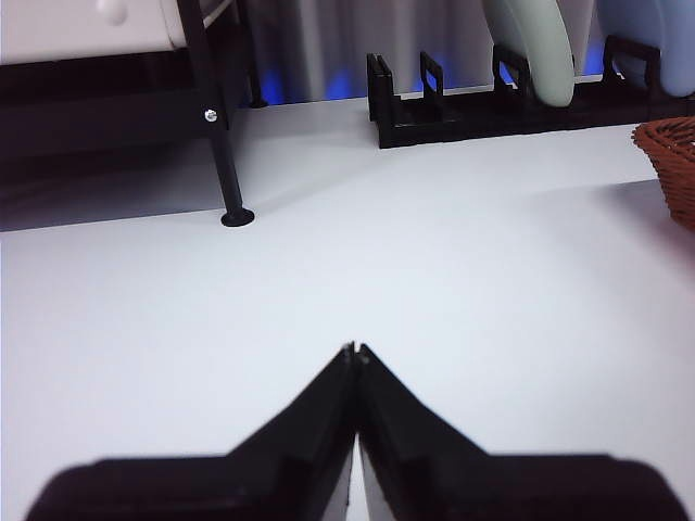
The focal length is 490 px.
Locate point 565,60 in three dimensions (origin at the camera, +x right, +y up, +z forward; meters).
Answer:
(0.217, 0.209, 0.514)

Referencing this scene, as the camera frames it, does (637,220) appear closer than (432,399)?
No

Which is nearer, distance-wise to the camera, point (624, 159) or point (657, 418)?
point (657, 418)

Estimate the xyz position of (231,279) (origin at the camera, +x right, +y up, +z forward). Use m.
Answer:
(-0.089, -0.013, 0.353)

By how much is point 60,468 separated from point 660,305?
33.8cm

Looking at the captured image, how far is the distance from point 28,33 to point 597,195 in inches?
17.48

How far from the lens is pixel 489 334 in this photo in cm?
28.8

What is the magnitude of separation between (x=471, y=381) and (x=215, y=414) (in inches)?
5.27

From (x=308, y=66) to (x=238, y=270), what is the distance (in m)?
0.457

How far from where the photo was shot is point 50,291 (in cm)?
35.6

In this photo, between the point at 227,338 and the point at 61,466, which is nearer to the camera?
the point at 61,466

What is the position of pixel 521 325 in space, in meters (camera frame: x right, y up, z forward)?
(0.098, -0.038, 0.293)

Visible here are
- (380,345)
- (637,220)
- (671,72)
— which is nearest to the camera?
(380,345)

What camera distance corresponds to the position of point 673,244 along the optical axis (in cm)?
35.3

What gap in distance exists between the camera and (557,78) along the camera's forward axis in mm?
525

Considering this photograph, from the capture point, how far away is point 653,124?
1.223ft

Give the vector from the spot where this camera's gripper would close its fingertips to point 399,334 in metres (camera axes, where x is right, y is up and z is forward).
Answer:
(0.026, -0.017, 0.160)

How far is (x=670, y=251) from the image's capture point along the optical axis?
0.347 meters

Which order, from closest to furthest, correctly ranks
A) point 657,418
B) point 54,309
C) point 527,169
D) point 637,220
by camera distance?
point 657,418 < point 54,309 < point 637,220 < point 527,169

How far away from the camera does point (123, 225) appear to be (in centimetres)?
43.5

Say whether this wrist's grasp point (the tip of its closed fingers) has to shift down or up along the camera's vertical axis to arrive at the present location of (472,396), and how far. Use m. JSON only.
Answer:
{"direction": "down", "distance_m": 0.042}

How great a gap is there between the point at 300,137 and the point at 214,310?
33.8cm

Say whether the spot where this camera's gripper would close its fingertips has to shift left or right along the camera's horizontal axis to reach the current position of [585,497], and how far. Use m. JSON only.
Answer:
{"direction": "right", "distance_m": 0.024}

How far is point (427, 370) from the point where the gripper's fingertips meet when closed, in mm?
145

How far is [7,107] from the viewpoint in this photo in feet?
1.101

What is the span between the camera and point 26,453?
0.792ft

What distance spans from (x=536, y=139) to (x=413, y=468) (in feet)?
1.770
